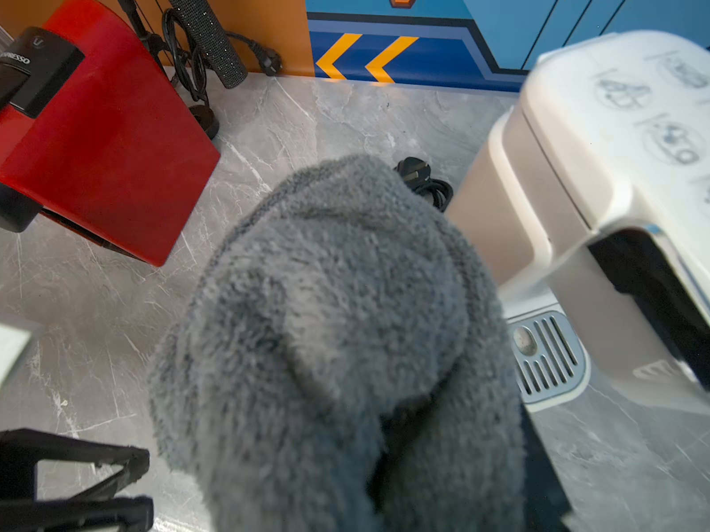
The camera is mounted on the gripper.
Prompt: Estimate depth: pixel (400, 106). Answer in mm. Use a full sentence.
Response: Pixel (400, 106) appears at a camera distance of 462 millimeters.

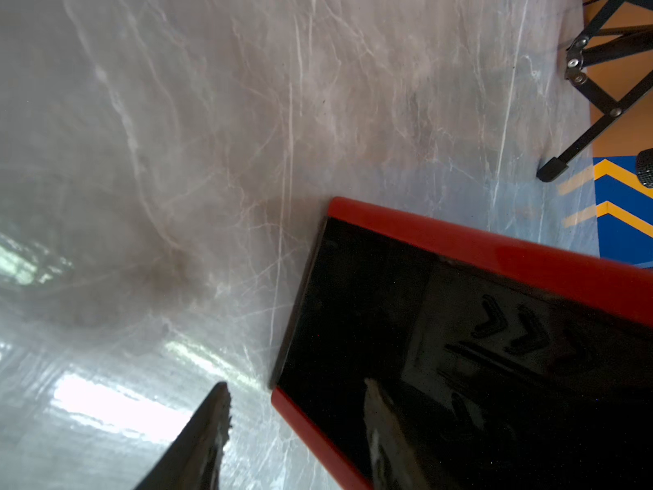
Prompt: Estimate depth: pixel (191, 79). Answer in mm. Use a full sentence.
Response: Pixel (191, 79) appears at a camera distance of 98 millimeters.

